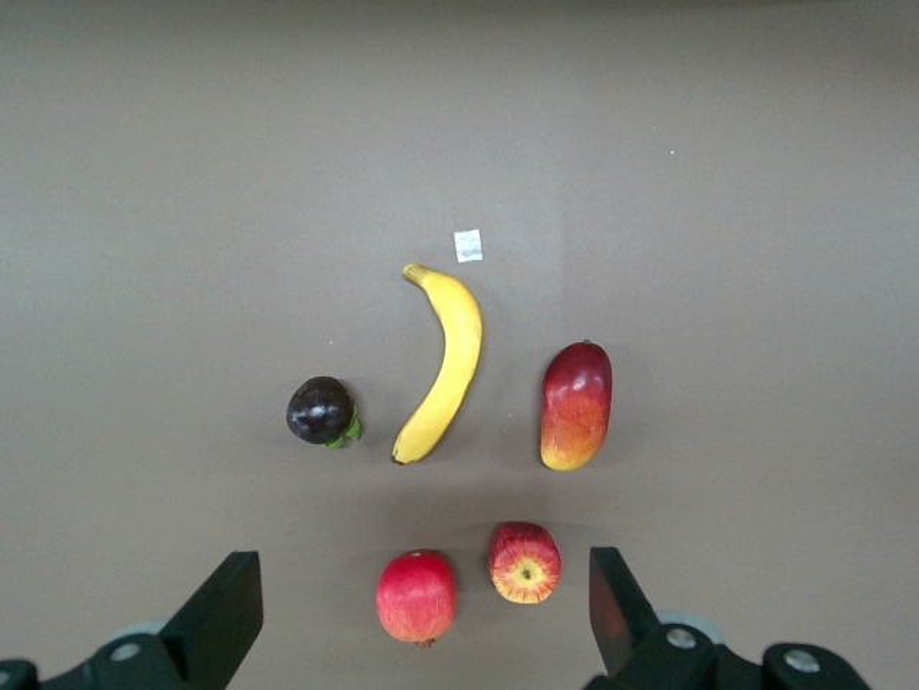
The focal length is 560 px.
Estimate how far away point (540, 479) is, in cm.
55.3
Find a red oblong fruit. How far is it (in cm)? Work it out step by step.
Pixel: (579, 374)
Endpoints: (575, 469), (578, 343)
Span in pixels = √((578 - 575)² + (469 - 343)²) = 126 px
Physical span ≈ 11.5 cm
Depth = focal length × physical span / span in pixels = 560 × 11.5 / 126 = 51.1 cm
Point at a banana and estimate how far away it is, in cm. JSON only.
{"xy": [454, 305], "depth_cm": 50.9}
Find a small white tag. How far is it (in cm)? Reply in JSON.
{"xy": [467, 240], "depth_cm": 53.8}
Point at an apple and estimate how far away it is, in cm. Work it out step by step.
Pixel: (524, 559)
Endpoints: (524, 522), (524, 603)
Span in pixels = 603 - 522 = 81 px
Physical span ≈ 7.0 cm
Depth = focal length × physical span / span in pixels = 560 × 7.0 / 81 = 48.4 cm
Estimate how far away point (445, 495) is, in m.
0.555
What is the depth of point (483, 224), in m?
0.537
